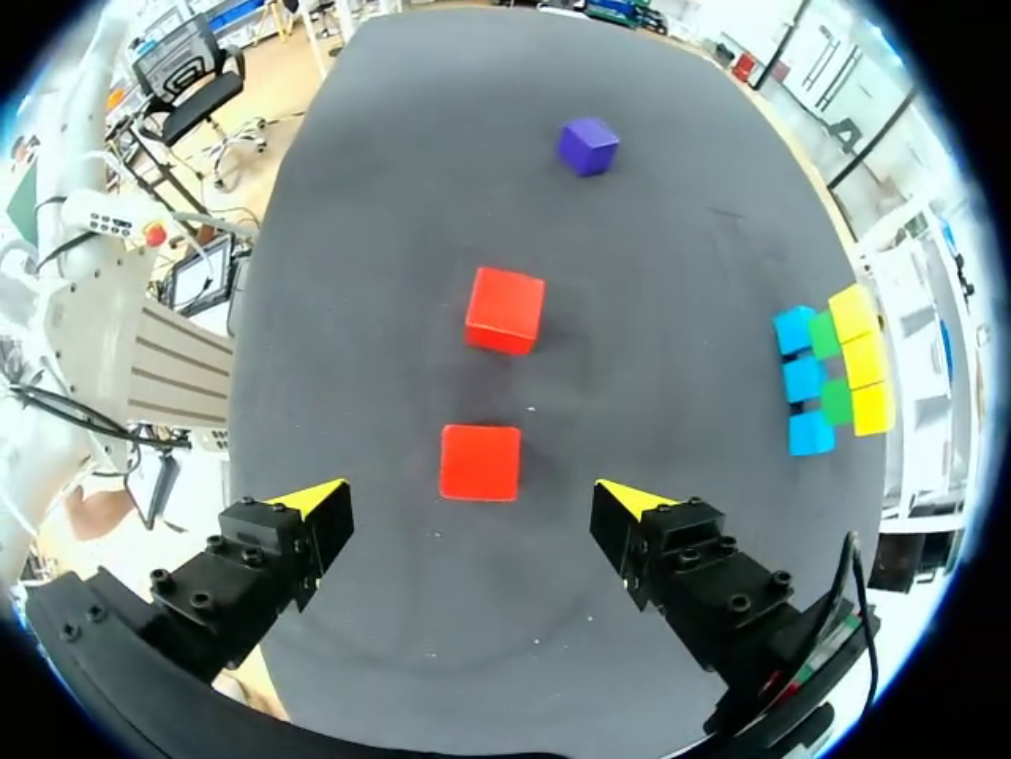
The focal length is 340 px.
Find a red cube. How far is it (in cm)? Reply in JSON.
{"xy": [507, 299], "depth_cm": 14.2}
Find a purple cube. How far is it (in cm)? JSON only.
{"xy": [588, 146], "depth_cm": 17.3}
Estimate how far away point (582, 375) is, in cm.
16.7
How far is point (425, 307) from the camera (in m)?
0.17
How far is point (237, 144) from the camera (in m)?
1.01
